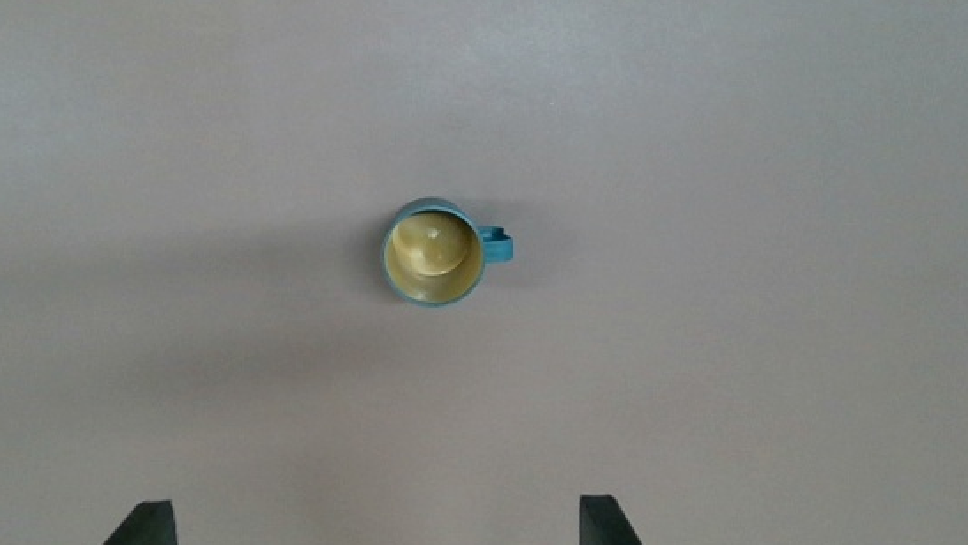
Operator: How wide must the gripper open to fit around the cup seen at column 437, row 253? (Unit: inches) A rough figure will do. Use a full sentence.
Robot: Measured across, the cup seen at column 437, row 253 comes to 4 inches.
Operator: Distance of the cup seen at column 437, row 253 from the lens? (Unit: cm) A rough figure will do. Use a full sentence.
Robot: Measured from the camera, the cup seen at column 437, row 253 is 63 centimeters away.
